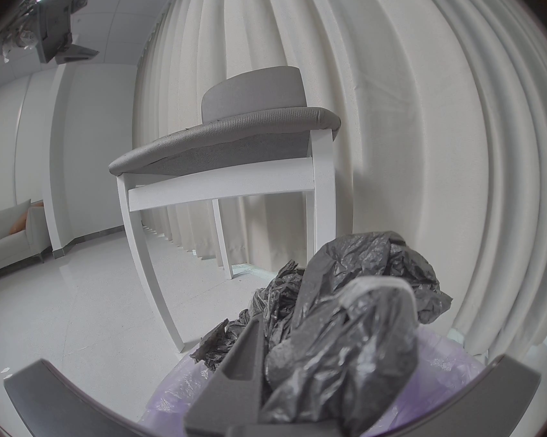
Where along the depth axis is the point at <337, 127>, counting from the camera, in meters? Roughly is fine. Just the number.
0.17
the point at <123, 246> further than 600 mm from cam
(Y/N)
Y
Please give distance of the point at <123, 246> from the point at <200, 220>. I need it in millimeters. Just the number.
1153
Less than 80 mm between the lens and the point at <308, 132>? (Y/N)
N
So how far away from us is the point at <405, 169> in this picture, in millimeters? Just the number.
265
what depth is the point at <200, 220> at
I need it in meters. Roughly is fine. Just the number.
0.83
